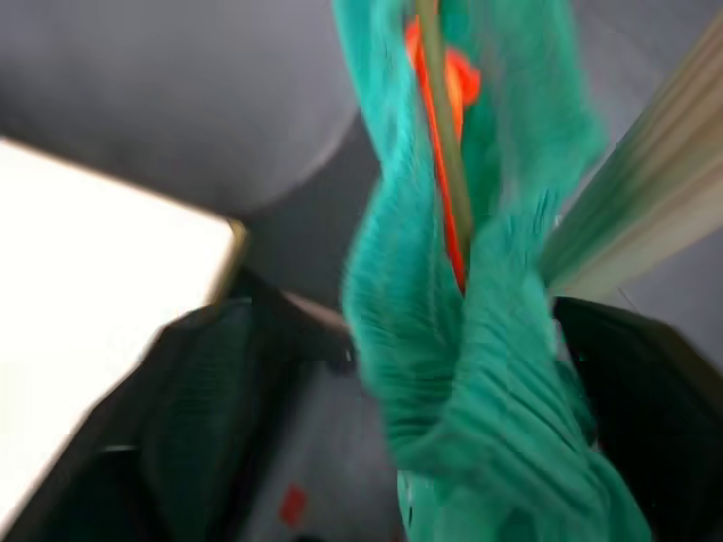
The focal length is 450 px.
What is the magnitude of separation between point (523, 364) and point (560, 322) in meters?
0.022

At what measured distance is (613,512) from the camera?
7.1 centimetres

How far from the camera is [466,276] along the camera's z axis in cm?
10.2

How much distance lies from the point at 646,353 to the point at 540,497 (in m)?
0.029

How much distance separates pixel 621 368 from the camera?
0.264ft

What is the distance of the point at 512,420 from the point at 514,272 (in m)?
0.036

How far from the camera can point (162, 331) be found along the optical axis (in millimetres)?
79

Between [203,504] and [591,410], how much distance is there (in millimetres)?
74

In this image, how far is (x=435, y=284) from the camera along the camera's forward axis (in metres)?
0.093

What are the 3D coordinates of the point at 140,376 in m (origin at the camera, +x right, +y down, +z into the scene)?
(-0.034, 0.016, 0.068)

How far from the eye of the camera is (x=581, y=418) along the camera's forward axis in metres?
0.088

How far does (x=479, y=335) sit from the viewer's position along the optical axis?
8.6 cm

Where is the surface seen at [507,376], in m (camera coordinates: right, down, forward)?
(0.025, 0.018, 0.078)

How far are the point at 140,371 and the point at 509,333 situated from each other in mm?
66

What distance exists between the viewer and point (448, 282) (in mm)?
93

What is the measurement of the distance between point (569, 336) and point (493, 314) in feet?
0.064

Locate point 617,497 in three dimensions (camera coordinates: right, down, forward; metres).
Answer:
(0.041, 0.036, 0.072)

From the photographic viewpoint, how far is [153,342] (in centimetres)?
7.6
